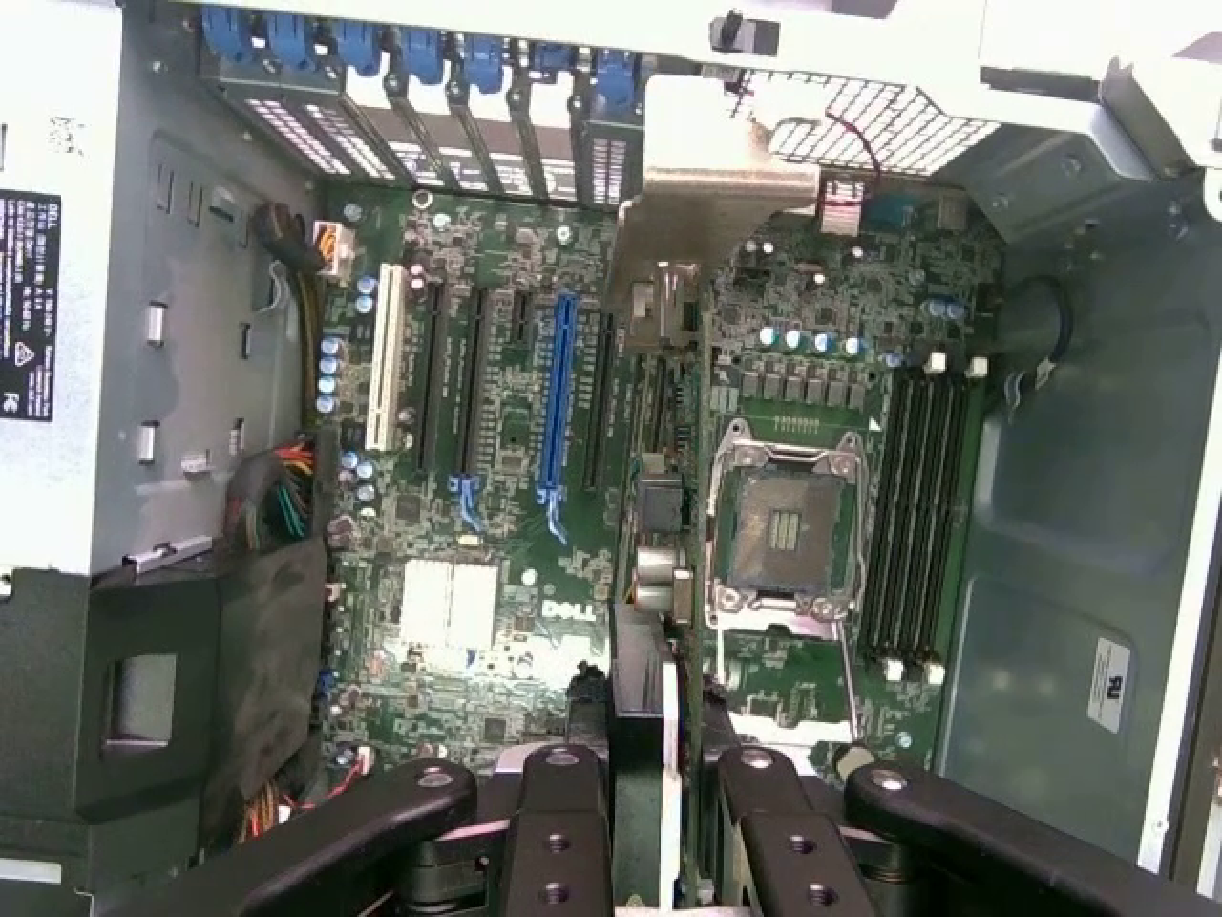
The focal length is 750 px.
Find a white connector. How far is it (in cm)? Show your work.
Location: (392, 277)
Opposite edges: (379, 450), (395, 266)
Apparent size = sqrt((395 - 379)^2 + (450 - 266)^2) = 185 px
Actual size: about 8.5 cm
Depth = focal length * actual size / apparent size = 750 * 8.5 / 185 = 34.5 cm
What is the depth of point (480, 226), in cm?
35.6
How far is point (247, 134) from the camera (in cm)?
28.1
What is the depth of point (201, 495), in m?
0.278
